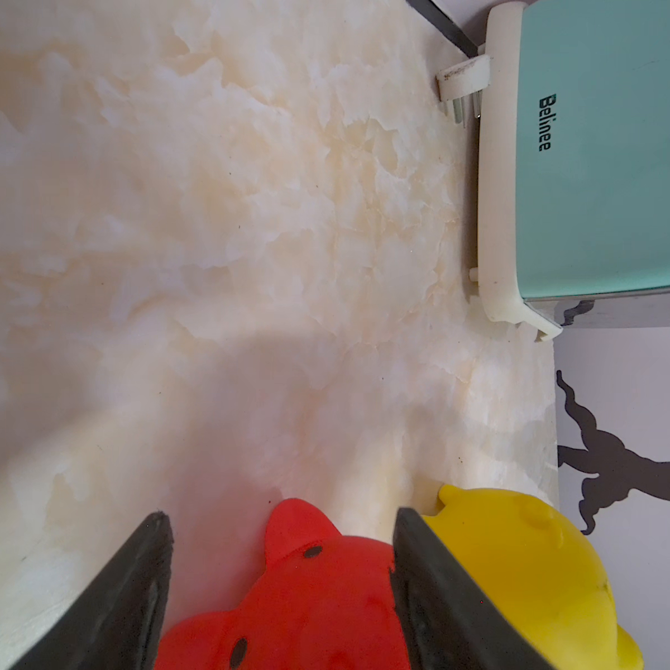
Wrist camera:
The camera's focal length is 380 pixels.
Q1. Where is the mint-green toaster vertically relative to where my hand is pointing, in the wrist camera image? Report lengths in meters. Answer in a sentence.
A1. Jog 0.081 metres up.

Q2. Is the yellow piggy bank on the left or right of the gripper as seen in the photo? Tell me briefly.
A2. Easy: right.

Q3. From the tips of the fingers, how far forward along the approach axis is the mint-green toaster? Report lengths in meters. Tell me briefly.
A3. Approx. 0.227 metres.

